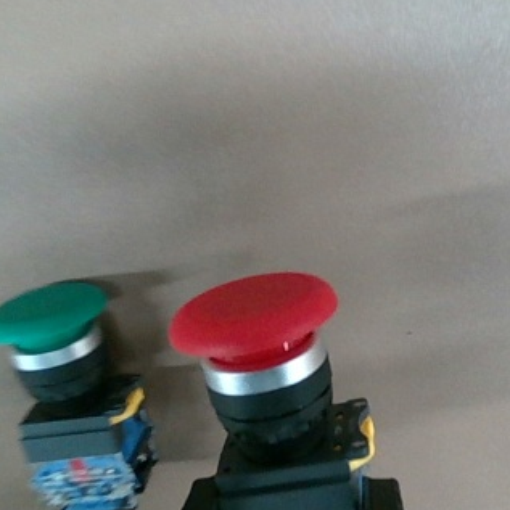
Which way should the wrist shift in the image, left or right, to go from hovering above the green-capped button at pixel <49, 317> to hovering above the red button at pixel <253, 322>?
Right.
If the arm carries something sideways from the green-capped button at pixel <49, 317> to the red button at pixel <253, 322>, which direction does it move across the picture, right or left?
Right.
